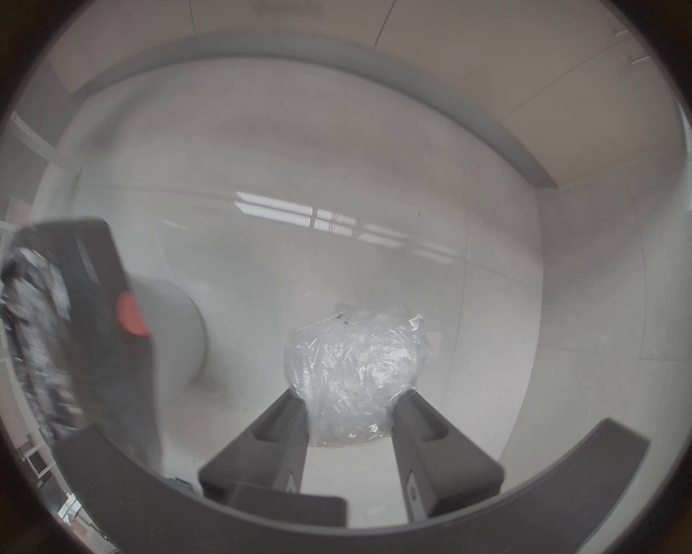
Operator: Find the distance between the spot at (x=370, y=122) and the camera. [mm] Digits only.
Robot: 343
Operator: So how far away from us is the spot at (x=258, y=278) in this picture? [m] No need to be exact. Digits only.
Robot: 0.28
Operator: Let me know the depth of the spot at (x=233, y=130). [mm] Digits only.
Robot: 271
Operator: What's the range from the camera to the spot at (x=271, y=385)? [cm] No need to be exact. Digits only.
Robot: 27
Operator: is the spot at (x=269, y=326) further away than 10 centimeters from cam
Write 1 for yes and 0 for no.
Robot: 1
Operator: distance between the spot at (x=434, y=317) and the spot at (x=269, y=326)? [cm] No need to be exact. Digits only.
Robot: 31
